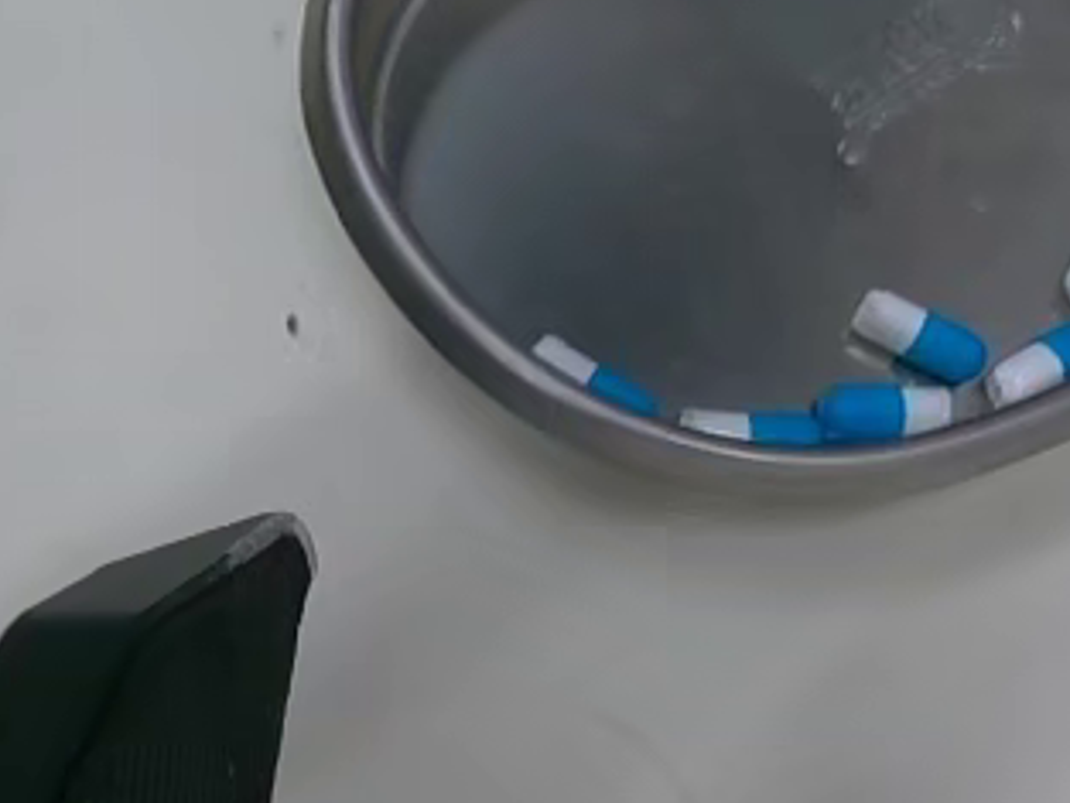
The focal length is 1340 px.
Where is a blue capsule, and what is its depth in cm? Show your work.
Location: (866, 411)
Opposite edges: (818, 413), (952, 413)
Size in pixels = 952 - 818 = 134 px
Real size: about 1.8 cm
Distance = focal length * real size / size in pixels = 1340 * 1.8 / 134 = 18.0 cm
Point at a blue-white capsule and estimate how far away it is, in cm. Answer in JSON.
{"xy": [1064, 343], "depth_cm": 18.3}
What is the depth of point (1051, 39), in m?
0.206
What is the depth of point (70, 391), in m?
0.172
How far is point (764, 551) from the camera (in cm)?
17.8
